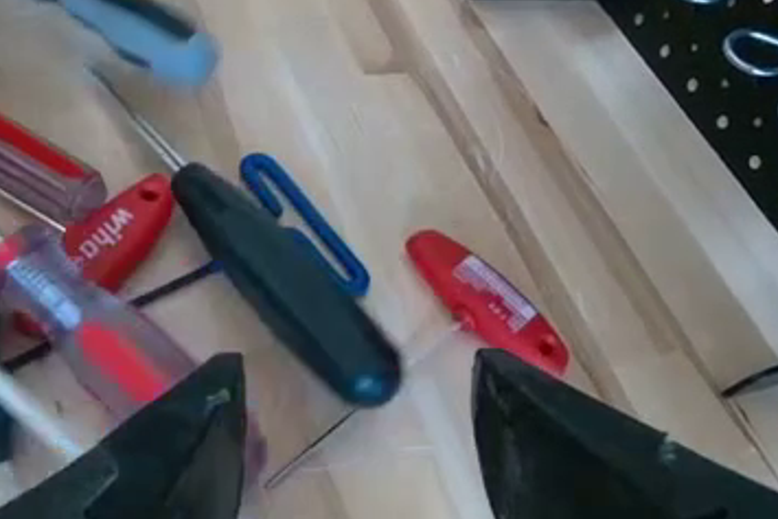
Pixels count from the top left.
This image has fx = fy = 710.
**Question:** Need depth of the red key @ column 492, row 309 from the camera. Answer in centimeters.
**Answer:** 27.1

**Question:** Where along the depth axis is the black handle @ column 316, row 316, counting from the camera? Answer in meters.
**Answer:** 0.229

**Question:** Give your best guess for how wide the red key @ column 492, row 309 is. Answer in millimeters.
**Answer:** 24

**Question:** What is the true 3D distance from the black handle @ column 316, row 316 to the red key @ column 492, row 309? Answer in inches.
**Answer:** 3.2

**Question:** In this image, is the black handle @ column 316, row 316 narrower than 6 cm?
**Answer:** yes

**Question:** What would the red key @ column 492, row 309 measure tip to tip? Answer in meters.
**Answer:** 0.077

